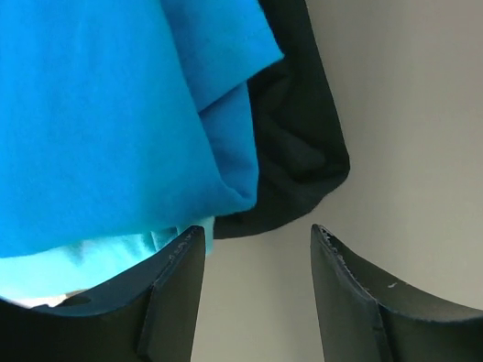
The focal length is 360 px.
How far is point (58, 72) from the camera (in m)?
0.141
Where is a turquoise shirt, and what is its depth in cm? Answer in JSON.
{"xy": [66, 270], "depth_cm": 19.5}
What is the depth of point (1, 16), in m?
0.151
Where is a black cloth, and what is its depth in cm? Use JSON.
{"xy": [300, 151], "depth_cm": 18.2}
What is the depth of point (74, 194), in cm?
14.8
